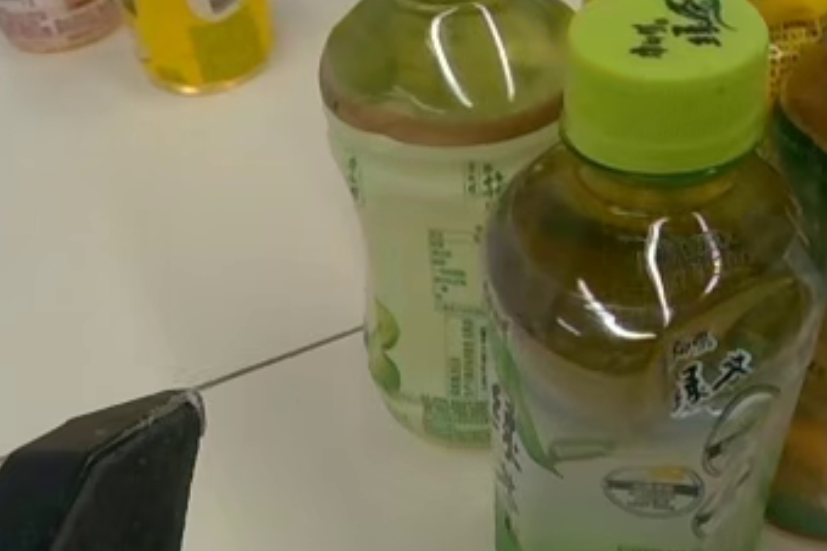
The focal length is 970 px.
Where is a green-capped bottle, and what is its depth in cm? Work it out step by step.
Pixel: (655, 327)
Opposite edges: (490, 324), (822, 310)
Size in pixels = √((822 − 490)² + (324 − 310)²) = 332 px
Physical size ≈ 5.8 cm
Distance from the camera = focal length × physical size / size in pixels = 970 × 5.8 / 332 = 16.9 cm
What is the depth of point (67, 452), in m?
0.077
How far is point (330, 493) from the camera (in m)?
0.271
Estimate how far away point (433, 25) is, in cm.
20.1
